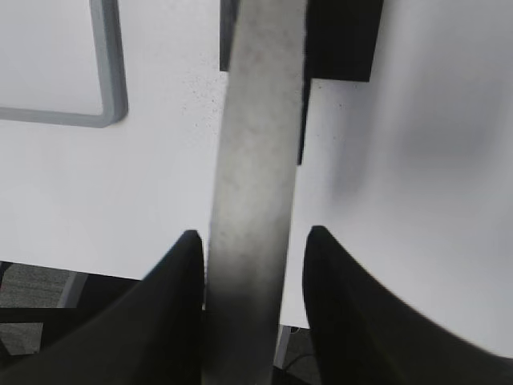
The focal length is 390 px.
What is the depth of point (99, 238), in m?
0.27
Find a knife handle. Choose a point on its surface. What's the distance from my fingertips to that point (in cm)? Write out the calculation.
Where the fingertips would meet: pixel (254, 260), depth ~ 12.1 cm
Knife handle: pixel (253, 193), depth ~ 8.6 cm
Ahead = object depth - fingertip depth = 8.6 - 12.1 = -3.5 cm
Right of the fingertips ~ 0.0 cm
Down from the fingertips ~ -2.2 cm
Straight-line distance = sqrt(ahead**2 + right**2 + down**2) = sqrt((-3.5)**2 + 0.0**2 + (-2.2)**2) = 4.1 cm
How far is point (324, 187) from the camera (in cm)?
23.3
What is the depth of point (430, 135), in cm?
21.0
